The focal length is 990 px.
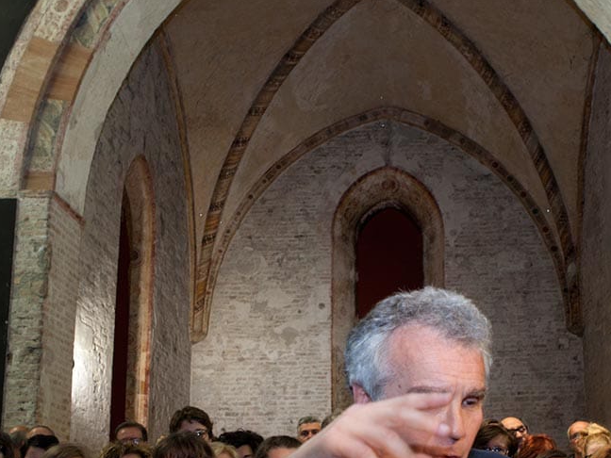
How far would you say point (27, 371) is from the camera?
7.81 meters

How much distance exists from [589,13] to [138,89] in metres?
5.12

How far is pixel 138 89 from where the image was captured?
11.5m

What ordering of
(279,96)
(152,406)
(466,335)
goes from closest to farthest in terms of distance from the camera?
1. (466,335)
2. (152,406)
3. (279,96)

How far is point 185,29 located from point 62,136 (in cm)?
457

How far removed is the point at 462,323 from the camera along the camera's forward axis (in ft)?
5.25

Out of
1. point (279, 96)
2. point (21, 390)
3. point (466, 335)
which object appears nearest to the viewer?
point (466, 335)

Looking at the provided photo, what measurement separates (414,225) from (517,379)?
10.8ft

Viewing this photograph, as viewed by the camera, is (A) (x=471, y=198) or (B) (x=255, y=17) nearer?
(B) (x=255, y=17)

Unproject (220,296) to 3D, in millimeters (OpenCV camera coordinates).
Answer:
(-1346, 1081, 15800)

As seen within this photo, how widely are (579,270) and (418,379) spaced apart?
13.7 m

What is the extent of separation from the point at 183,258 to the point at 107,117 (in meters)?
4.99

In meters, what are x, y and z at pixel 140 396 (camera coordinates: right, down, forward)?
(-2.03, 2.07, 12.26)

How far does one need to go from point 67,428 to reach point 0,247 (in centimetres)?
160

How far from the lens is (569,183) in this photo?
14.4 metres

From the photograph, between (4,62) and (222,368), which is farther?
(222,368)

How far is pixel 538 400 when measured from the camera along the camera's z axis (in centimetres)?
1468

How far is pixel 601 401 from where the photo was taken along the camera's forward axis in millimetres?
13202

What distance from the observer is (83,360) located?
10.1 m

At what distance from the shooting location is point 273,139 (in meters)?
15.7

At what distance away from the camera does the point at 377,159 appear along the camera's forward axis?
1646cm

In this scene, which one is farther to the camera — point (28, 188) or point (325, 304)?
point (325, 304)

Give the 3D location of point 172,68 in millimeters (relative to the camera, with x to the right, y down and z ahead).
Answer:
(-1694, -2050, 13010)
